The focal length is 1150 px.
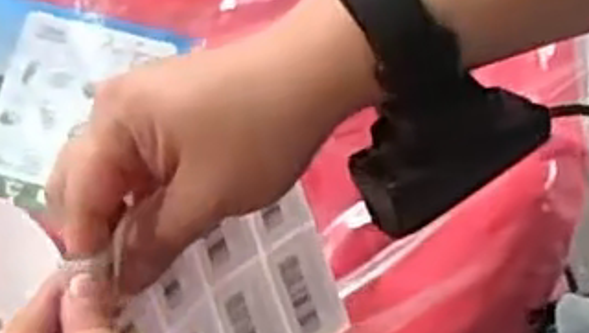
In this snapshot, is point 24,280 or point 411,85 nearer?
point 411,85

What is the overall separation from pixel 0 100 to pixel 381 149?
0.218 m

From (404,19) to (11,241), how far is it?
7.15 inches

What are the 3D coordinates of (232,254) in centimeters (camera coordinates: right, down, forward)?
(-2.6, 3.7, 48.0)

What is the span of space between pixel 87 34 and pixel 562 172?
23.8 cm

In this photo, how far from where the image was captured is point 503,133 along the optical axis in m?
0.422

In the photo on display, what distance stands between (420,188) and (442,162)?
0.040ft

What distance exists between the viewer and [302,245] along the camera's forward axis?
50.2 centimetres

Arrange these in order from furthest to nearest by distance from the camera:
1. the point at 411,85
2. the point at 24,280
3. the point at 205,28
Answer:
the point at 205,28, the point at 24,280, the point at 411,85

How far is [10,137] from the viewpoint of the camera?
0.545 meters

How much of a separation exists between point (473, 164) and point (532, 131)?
0.025m

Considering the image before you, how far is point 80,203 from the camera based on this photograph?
0.391 m

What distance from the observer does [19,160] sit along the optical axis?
538 mm

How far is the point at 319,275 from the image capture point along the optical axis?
0.509m

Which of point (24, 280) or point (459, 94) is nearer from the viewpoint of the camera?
point (459, 94)

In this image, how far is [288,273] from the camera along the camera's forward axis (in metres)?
0.497

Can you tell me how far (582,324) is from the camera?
0.417 meters

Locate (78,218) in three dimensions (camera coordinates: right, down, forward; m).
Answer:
(-0.074, 0.018, 0.391)

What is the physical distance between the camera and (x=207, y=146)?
0.392m

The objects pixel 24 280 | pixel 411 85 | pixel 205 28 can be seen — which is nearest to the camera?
pixel 411 85

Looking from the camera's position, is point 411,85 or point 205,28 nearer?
point 411,85

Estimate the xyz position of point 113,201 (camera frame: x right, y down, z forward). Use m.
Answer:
(-0.063, 0.012, 0.395)

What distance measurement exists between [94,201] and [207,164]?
4.1cm
